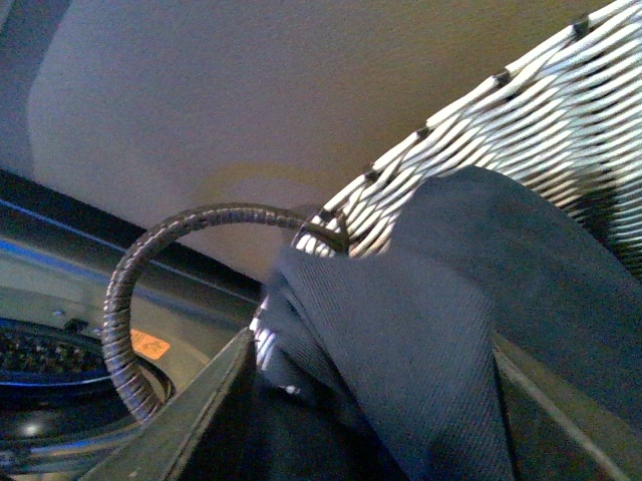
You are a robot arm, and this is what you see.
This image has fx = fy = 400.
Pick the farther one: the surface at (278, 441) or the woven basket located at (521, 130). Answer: The woven basket located at (521, 130)
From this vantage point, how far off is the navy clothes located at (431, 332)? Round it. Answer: Around 4 in
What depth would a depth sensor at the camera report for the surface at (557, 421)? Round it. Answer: Around 3 in
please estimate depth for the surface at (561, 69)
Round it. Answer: Around 7 in
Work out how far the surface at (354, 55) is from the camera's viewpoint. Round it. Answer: Around 8 in
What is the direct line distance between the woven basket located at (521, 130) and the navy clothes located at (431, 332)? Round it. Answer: Around 7 in
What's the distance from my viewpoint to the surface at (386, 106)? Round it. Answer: Around 9 in
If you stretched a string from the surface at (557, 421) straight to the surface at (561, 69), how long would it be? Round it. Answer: Around 7 in
